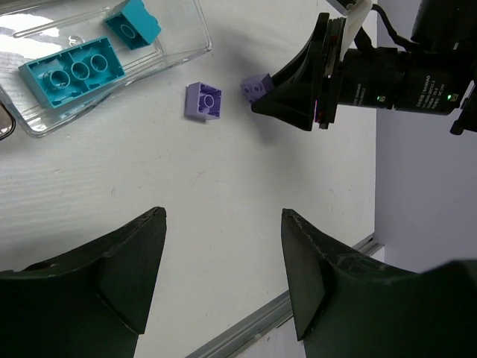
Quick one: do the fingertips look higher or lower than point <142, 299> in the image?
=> higher
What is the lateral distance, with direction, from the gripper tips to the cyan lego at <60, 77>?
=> left: 12.1cm
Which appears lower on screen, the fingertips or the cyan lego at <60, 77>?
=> the fingertips
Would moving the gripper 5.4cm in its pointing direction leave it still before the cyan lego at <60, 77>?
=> yes
